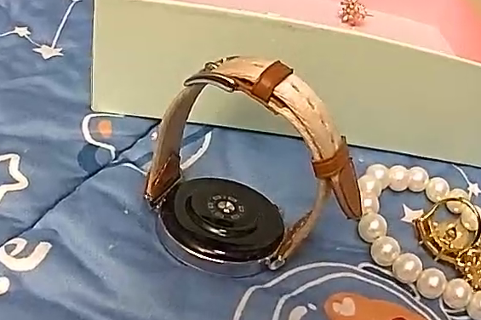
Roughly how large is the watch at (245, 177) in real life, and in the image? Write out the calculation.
Physical size: about 5.9 cm
Opposite edges: (187, 79), (291, 253)
Size in pixels = sqrt((291 - 187)^2 + (253 - 79)^2) = 203 px
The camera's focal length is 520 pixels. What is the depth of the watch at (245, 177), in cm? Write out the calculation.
Distance from the camera = focal length * physical size / size in pixels = 520 * 5.9 / 203 = 15.1 cm
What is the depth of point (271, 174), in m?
0.185
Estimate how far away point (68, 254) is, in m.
0.142
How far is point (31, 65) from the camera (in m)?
0.198
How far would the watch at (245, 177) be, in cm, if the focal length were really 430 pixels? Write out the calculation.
Distance from the camera = focal length * physical size / size in pixels = 430 * 5.9 / 203 = 12.5 cm
